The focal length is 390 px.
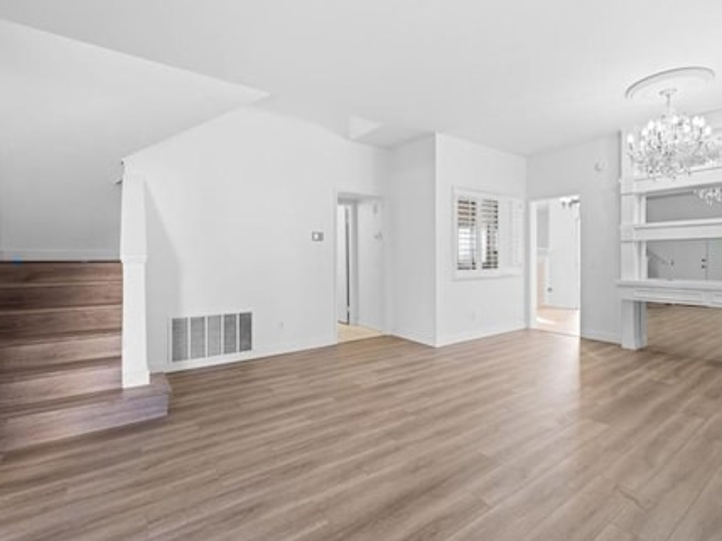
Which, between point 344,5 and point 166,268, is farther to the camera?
point 166,268

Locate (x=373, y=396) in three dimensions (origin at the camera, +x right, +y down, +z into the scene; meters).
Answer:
(0.16, 1.05, 3.33)

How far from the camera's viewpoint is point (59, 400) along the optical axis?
3.11 metres

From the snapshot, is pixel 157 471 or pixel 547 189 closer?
pixel 157 471

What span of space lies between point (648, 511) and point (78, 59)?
4631 millimetres

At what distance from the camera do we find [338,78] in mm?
3588

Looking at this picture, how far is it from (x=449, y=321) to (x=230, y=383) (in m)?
2.70

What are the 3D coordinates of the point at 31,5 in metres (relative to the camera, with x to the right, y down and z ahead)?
(-1.98, -1.66, 2.80)

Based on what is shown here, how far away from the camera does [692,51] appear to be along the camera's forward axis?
2552mm

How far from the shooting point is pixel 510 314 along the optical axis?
19.1 feet

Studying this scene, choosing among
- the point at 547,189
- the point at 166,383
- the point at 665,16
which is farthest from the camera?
the point at 547,189

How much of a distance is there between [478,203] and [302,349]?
3.14m

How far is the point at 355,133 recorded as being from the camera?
17.1 feet

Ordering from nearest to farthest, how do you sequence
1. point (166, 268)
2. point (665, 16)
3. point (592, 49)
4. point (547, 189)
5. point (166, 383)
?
point (665, 16) → point (592, 49) → point (166, 383) → point (166, 268) → point (547, 189)

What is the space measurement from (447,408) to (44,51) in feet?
13.0

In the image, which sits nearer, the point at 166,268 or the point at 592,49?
the point at 592,49

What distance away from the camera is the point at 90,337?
3414 mm

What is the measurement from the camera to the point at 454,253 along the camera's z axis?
5184mm

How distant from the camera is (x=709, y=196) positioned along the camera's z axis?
3756 mm

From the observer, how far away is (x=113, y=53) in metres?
3.33

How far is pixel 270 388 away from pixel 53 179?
276 cm

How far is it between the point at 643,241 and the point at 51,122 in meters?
6.06

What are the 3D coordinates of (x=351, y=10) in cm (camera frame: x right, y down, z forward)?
(-3, -171, 254)
